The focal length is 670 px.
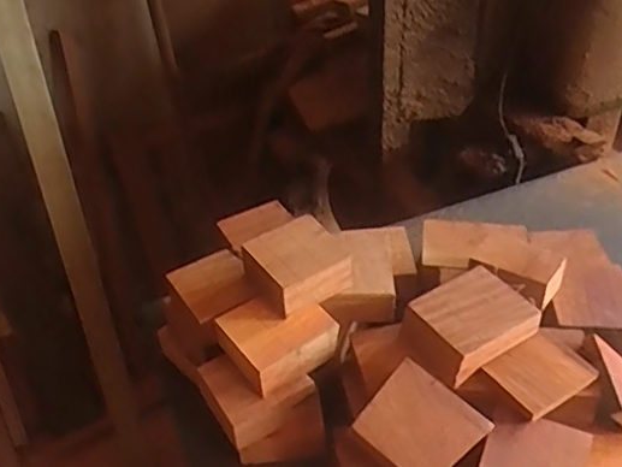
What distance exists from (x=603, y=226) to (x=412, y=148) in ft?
1.09

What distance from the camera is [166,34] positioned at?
1290mm

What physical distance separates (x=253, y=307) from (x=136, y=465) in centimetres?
104.9

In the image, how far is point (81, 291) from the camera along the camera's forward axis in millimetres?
1259

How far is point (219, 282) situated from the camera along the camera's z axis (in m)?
0.47

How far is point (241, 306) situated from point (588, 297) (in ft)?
0.80

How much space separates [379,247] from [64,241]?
0.84 metres

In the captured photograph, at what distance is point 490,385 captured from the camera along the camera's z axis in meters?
0.42

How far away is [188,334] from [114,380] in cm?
100.2

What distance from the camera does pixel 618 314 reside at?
1.525ft

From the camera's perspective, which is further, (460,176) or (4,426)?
(4,426)

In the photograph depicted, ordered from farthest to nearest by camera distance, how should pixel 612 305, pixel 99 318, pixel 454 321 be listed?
pixel 99 318
pixel 612 305
pixel 454 321

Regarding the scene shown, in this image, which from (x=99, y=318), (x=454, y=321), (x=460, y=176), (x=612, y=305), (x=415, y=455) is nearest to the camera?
(x=415, y=455)

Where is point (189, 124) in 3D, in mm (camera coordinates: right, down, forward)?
(-259, -232, 1425)

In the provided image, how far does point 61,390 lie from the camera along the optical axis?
5.125ft

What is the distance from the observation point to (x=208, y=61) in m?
1.38

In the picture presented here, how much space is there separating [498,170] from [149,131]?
0.83 metres

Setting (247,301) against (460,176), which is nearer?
(247,301)

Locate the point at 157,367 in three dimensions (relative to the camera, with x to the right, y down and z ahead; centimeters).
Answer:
(-33.0, 28.7, 143.1)

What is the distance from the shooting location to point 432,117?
88.4cm

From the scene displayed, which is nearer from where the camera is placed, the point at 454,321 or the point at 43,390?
the point at 454,321

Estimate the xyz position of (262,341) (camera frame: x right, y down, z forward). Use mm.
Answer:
(-31, 68, 426)

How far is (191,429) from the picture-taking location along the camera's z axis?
1.36 meters
